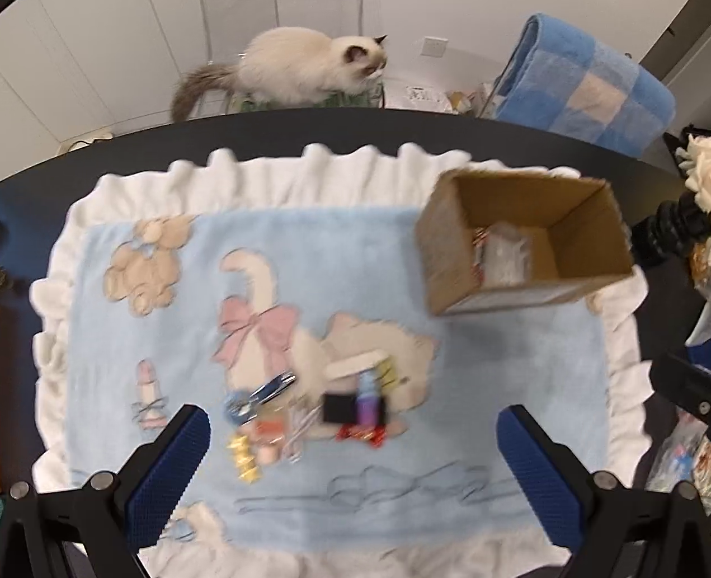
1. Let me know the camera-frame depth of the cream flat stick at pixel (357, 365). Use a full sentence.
The distance from the camera to the cream flat stick at pixel (357, 365) is 34.8 centimetres.
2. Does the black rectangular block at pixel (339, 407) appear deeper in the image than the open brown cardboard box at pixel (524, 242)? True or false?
false
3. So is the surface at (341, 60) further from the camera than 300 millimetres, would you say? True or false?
true
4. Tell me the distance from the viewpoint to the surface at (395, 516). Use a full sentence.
The z-distance from the camera to the surface at (395, 516) is 30.9 centimetres.
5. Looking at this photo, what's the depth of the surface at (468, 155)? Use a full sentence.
In this image, the depth of the surface at (468, 155) is roughly 40.1 centimetres.
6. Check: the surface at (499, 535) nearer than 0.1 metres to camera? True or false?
false
